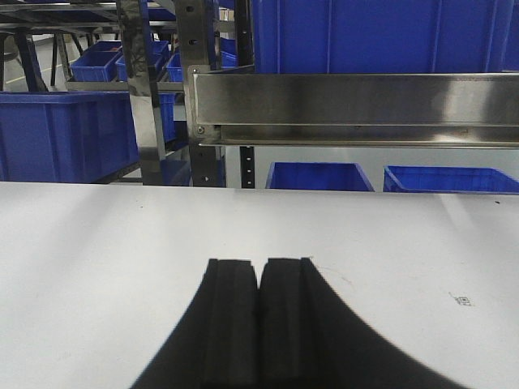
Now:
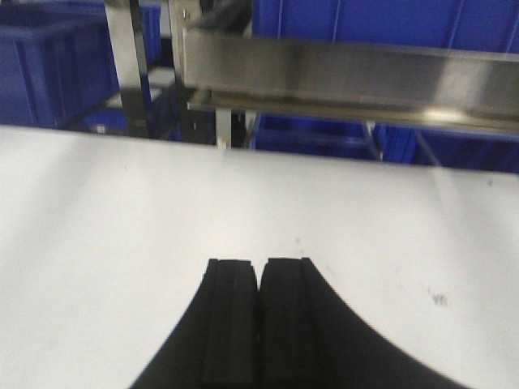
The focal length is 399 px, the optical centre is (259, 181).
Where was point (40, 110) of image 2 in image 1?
[63, 173]
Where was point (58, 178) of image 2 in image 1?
[77, 218]
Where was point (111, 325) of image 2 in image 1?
[125, 335]
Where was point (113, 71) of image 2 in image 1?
[132, 142]
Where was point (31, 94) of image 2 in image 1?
[55, 156]
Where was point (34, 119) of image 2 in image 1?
[56, 179]
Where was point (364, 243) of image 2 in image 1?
[378, 255]
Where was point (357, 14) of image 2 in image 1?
[346, 51]
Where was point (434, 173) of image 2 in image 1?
[440, 196]
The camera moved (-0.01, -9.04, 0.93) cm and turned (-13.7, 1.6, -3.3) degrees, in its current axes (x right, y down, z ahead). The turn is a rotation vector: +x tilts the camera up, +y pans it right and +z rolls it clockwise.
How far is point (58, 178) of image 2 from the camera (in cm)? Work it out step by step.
Same point in image 1: (77, 218)
Lens distortion: small
Corrected for the turn = (77, 218) rotated by (13.7, -1.6, 3.3) degrees = (62, 111)
Shift in y = 111 - 178 = -67 px
Pixels from centre = 111 - 181 = -70 px
Depth = (focal length · move down - pixels from centre · move ahead) / shift = (399 · (-9.04) - (-70) · 0.93) / (-67) = (-3606.96 - (-65.1)) / (-67) = -3541.86 / (-67) = 52.9 cm
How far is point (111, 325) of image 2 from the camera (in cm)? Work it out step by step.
Same point in image 1: (125, 335)
Lens distortion: small
Corrected for the turn = (125, 335) rotated by (13.7, -1.6, 3.3) degrees = (115, 226)
Shift in y = 226 - 325 = -99 px
Pixels from centre = 226 - 181 = 45 px
Depth = (focal length · move down - pixels from centre · move ahead) / shift = (399 · (-9.04) - 45 · 0.93) / (-99) = (-3606.96 - 41.85) / (-99) = -3648.81 / (-99) = 36.9 cm
